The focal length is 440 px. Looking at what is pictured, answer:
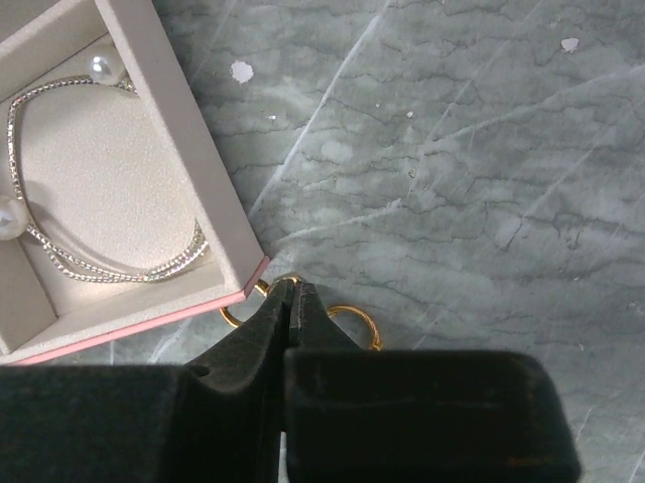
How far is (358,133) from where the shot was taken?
14.0 cm

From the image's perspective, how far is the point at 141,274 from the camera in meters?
0.16

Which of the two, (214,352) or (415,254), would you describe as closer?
(214,352)

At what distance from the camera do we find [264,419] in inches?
2.51

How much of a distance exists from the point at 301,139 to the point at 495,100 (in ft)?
0.20

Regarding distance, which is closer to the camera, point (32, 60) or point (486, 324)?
point (32, 60)

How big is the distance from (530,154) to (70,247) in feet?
0.53

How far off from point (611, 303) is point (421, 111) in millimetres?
89

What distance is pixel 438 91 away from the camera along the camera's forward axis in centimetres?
13.3

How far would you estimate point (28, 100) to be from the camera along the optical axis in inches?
5.61

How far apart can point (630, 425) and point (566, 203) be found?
0.282ft

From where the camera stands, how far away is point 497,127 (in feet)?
0.44

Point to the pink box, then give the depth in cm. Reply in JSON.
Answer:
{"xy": [180, 131], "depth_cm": 12.2}

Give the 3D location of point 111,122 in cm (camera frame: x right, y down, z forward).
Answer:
(-7.0, -3.9, 14.2)

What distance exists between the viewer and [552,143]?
133 mm

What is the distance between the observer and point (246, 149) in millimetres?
146

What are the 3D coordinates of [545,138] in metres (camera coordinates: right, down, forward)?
(0.068, -0.031, 0.133)

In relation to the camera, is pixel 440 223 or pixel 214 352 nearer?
pixel 214 352
